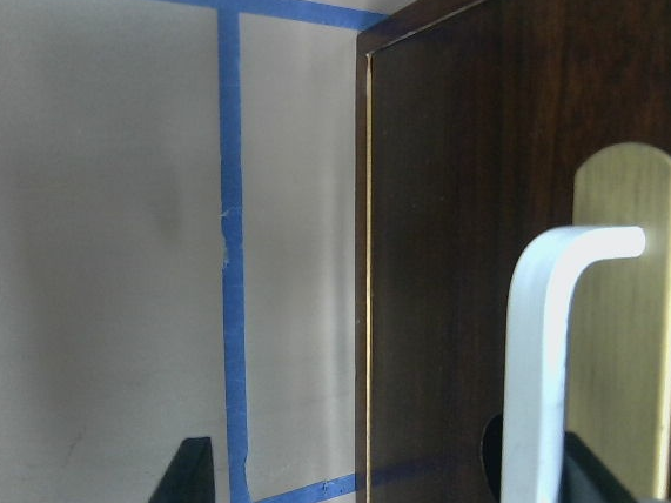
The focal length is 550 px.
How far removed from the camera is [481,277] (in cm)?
20.4

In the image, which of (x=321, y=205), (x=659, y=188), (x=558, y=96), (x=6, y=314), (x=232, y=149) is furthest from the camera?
(x=321, y=205)

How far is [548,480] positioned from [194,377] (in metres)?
0.177

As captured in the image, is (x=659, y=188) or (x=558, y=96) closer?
(x=659, y=188)

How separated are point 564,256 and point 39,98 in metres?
0.203

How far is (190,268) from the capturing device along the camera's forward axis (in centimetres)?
25.5

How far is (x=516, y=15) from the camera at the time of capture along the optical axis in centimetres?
18.4

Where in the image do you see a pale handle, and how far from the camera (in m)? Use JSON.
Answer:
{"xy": [542, 355], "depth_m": 0.133}

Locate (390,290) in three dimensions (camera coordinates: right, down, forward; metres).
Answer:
(0.026, 0.019, 0.264)

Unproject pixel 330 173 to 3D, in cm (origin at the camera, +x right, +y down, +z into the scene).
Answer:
(-0.2, -4.0, 28.1)

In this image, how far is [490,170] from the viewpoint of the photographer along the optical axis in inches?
7.76

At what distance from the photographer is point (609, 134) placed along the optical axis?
155 mm

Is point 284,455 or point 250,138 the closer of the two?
point 250,138

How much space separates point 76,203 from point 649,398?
0.710ft

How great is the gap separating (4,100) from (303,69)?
5.05 inches

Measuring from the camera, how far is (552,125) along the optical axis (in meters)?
0.173

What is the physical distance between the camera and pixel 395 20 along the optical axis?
9.74 inches

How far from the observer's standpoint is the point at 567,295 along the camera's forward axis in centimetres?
13.4
